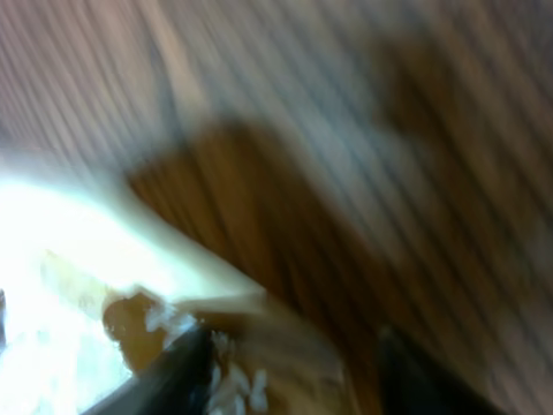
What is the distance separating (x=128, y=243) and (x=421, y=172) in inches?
3.38

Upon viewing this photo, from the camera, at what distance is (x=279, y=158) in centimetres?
10.1

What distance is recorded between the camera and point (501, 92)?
79 mm

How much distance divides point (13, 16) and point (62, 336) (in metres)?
0.102

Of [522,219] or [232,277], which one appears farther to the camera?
[232,277]

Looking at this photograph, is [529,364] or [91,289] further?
[91,289]

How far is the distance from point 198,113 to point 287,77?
1.09 inches

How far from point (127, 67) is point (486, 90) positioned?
9.6 cm

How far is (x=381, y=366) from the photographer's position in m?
0.091

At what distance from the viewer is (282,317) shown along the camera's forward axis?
4.22 inches

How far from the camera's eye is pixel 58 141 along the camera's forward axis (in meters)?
0.125

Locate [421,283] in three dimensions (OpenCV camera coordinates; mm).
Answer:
(38, 20, 96)

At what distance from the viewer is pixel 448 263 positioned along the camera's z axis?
0.092 m

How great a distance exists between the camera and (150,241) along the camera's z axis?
113 mm

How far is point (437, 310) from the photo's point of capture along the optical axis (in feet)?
0.315

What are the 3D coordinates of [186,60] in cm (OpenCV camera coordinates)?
(-2.5, -4.0, 10.3)

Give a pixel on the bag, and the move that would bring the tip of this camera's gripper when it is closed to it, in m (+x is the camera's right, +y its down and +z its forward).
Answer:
(67, 277), offset (-0.071, -0.012, 0.027)
